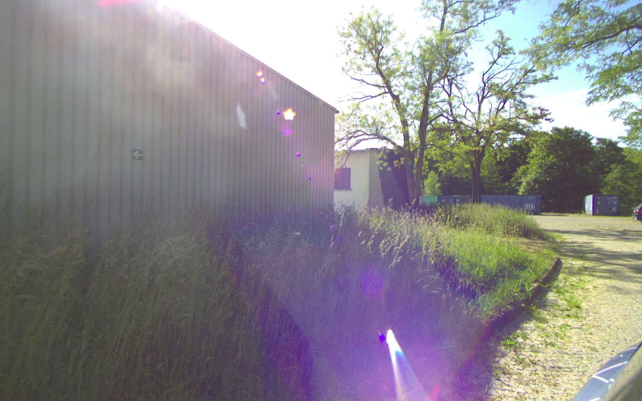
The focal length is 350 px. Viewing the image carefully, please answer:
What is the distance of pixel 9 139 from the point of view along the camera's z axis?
4.74 m

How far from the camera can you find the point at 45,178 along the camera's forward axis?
511 cm

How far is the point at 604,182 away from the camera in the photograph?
61.8 meters

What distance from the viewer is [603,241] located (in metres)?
14.6

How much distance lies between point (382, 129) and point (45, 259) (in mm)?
17478

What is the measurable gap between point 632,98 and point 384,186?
13.0 metres

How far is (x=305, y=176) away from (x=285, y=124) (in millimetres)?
1648

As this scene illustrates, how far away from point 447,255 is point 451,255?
76 mm

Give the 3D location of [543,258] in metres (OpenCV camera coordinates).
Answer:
(5.44, 1.37, 8.63)

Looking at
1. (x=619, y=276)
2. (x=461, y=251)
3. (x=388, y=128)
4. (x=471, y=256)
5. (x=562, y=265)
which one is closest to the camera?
(x=471, y=256)

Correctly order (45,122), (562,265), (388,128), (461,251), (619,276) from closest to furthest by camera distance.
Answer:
(45,122) → (461,251) → (619,276) → (562,265) → (388,128)

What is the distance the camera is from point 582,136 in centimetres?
5739

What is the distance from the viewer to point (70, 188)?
17.7ft

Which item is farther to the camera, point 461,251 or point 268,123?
point 268,123

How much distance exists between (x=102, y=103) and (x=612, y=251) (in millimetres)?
14769

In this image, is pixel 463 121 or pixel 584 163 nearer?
pixel 463 121

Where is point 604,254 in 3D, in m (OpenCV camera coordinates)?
(8.86, 1.63, 11.07)

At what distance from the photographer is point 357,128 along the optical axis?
18.3m

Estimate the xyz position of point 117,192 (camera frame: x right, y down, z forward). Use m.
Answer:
(-3.44, -0.13, 5.97)

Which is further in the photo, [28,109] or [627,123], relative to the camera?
[627,123]

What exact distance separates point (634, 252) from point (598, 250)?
3.05 feet

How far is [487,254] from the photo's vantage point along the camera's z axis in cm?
689

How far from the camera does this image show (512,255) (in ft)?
24.8
